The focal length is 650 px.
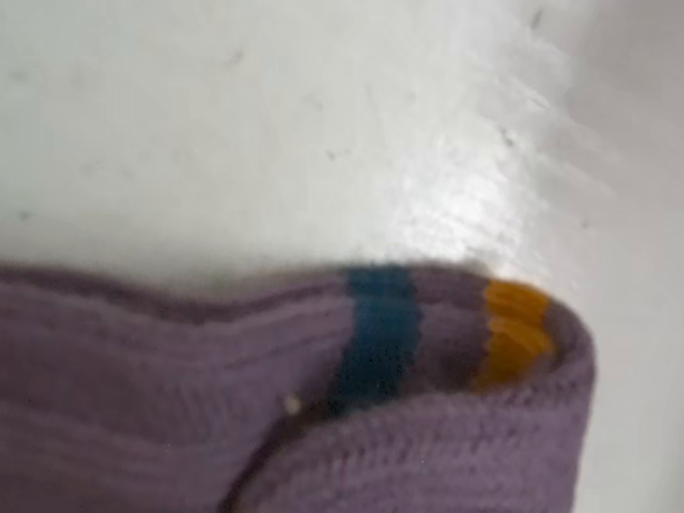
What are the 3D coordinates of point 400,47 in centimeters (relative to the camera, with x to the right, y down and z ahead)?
(0.8, -2.3, 8.1)

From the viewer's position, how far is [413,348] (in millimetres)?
82

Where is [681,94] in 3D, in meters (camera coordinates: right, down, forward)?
(0.050, -0.022, 0.092)

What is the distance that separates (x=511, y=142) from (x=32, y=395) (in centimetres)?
6.3

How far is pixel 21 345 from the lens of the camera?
2.73 inches

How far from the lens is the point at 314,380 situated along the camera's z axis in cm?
7.8

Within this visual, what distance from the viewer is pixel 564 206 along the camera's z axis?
90 mm

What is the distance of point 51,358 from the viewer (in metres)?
0.070

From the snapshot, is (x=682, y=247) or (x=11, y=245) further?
(x=682, y=247)

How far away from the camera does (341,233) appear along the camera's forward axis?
0.083 metres

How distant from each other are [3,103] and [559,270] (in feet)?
0.226

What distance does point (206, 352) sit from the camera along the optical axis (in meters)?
0.073

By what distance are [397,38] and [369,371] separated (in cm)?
3.8

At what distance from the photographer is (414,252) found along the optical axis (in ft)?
0.280

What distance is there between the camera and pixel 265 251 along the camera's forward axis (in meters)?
0.081

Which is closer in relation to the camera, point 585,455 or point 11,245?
point 11,245

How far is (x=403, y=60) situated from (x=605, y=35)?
29 millimetres

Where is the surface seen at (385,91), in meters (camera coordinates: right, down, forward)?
(0.006, -0.018, 0.082)

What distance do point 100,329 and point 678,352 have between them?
0.085 m

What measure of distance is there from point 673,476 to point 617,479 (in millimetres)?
13

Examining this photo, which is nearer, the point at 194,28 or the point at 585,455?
the point at 194,28
